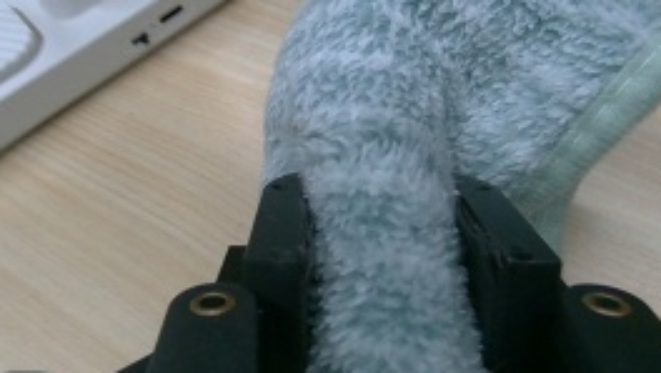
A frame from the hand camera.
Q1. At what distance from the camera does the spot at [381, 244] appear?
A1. 0.078 m

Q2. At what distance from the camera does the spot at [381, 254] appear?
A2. 0.077 m

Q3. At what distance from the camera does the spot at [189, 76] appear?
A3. 0.171 m

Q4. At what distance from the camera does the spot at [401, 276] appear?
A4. 0.076 m

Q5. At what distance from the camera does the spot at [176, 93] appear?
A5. 0.168 m

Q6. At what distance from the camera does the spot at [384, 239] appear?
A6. 0.078 m

